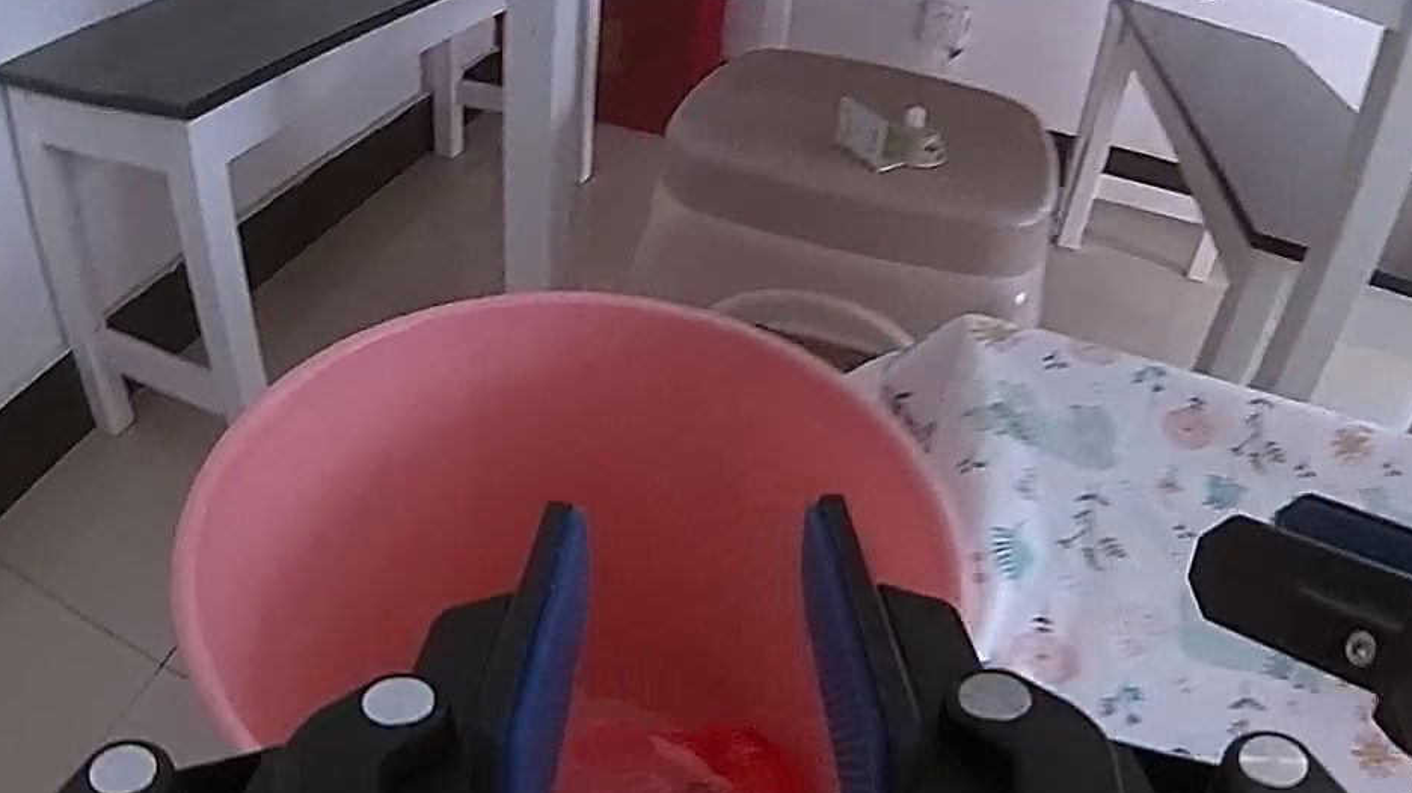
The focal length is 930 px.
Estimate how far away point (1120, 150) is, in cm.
167.2
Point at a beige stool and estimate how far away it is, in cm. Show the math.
Location: (770, 226)
Opposite edges: (663, 159), (1047, 249)
Span in the image = sqrt((1047 - 663)^2 + (249 - 159)^2) = 394 px
Real span ≈ 25.9 cm
Depth = focal length * real span / span in the image = 930 * 25.9 / 394 = 61.1 cm
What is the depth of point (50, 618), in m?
0.710
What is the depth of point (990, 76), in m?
1.734
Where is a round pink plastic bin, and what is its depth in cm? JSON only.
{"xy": [385, 484], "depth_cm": 31.1}
